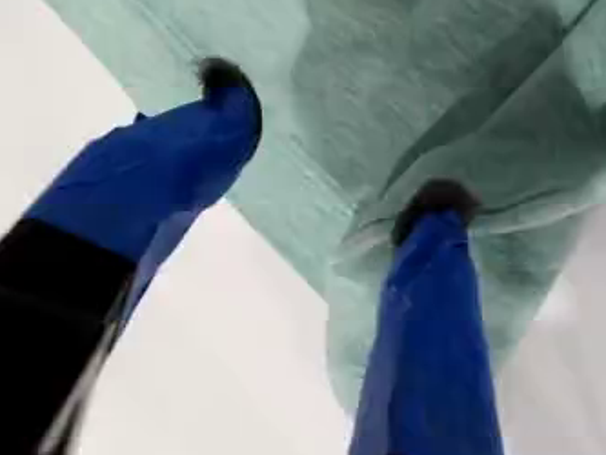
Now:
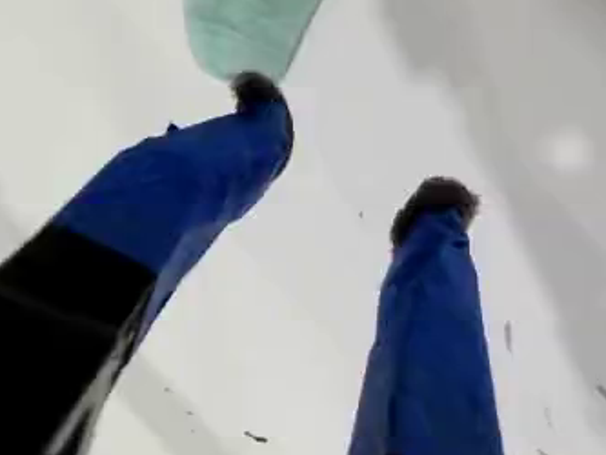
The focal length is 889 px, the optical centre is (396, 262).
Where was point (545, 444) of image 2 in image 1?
out of view
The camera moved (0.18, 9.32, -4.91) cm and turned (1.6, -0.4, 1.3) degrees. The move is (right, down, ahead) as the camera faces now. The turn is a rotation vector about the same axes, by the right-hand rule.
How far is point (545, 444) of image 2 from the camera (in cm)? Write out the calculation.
In image 1: out of view, so can't triangulate
Depth ≈ 29.5 cm
